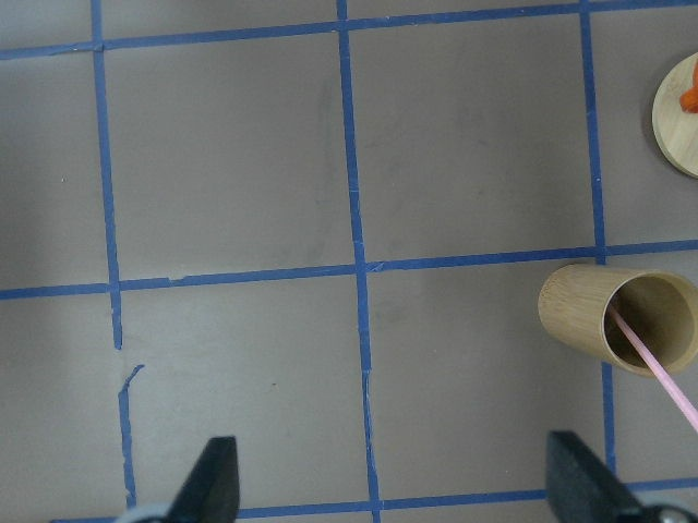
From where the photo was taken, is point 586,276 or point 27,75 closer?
point 586,276

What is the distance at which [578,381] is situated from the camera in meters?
0.503

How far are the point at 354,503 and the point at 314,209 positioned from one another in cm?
29.7

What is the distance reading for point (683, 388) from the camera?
50.2 cm

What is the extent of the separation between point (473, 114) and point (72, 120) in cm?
39.5

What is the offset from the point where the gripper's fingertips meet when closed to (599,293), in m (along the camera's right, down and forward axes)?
(0.180, -0.033, 0.231)

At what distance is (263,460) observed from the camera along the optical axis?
0.508 metres

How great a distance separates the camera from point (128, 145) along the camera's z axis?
501mm

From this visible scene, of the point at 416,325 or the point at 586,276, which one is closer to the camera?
the point at 586,276

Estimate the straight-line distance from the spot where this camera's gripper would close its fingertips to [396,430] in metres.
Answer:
0.365

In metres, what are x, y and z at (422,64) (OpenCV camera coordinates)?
(0.069, -0.192, 0.495)

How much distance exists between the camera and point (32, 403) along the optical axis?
1.674 feet

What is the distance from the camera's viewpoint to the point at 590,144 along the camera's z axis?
49.5cm

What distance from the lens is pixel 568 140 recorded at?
0.495 metres

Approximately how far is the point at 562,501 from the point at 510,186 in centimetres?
40.0

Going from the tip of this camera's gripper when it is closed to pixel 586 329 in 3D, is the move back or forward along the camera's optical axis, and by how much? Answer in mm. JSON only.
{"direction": "forward", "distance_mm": 240}

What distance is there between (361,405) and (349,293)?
0.113 metres

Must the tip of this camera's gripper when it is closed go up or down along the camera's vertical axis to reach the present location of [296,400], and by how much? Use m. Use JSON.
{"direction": "down", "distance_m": 0.081}

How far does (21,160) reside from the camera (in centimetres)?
50.2

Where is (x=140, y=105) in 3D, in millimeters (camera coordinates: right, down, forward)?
(-208, -154, 499)

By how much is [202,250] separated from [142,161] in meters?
0.105

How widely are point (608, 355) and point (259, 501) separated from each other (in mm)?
357

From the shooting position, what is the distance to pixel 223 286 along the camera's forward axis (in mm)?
504

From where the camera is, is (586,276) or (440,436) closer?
(586,276)

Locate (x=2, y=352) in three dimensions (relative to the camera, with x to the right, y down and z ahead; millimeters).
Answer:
(-351, 92, 509)
